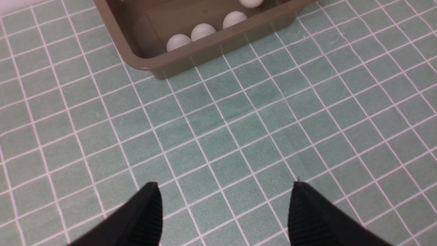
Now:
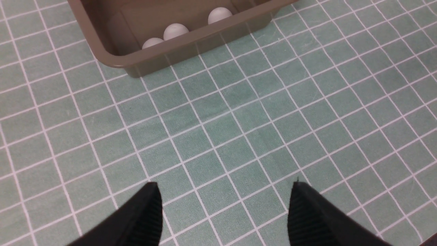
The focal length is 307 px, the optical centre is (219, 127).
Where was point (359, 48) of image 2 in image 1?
[388, 44]
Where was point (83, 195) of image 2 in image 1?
[112, 195]
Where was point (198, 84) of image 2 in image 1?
[222, 85]
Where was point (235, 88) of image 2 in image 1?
[260, 88]
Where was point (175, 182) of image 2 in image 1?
[201, 183]
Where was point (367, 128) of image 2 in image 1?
[398, 127]
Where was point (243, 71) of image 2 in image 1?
[267, 71]
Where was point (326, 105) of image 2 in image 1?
[354, 103]
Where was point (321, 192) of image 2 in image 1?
[349, 193]
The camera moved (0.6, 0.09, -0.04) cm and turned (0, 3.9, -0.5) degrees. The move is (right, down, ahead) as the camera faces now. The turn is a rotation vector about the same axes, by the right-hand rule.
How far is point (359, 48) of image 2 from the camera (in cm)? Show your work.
Same point in image 1: (388, 44)
Lens distortion: small
Corrected for the turn = (388, 44) rotated by (0, -3.9, 0.5) degrees = (362, 48)
Disparity in x = 362 - 359 = 3 px, too small to triangulate
Depth by eye ~ 51.8 cm
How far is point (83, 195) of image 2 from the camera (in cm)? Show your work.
Same point in image 1: (112, 195)
Lens distortion: small
Corrected for the turn = (112, 195) rotated by (0, -3.9, 0.5) degrees = (87, 196)
Disparity in x = 87 - 83 = 4 px, too small to triangulate
Depth by eye ~ 38.1 cm
